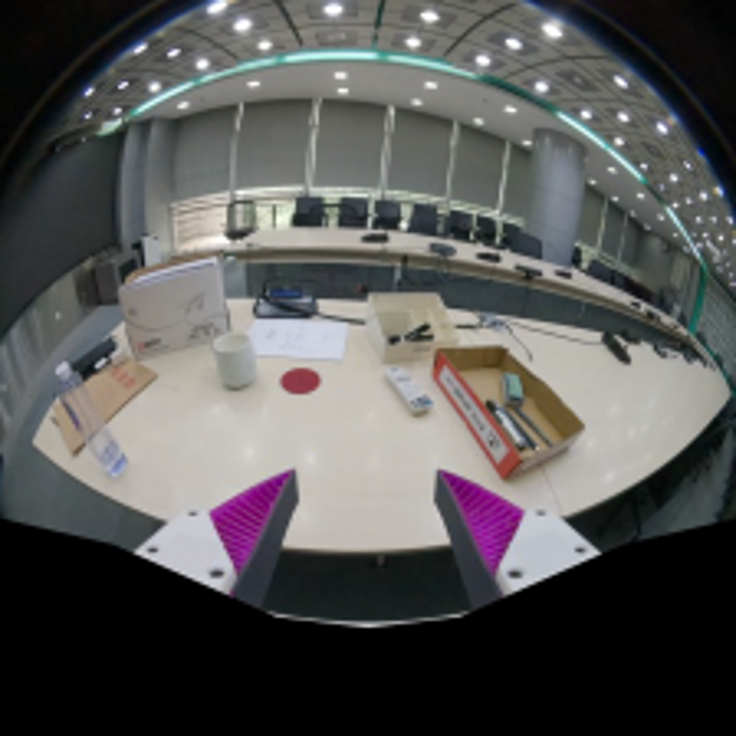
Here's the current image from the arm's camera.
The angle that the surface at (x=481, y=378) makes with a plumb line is 88 deg.
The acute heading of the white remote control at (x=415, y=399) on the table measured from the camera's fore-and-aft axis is 28 deg.
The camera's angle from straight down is 55 deg.
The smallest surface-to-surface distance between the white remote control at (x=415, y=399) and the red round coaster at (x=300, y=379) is 14.7cm.
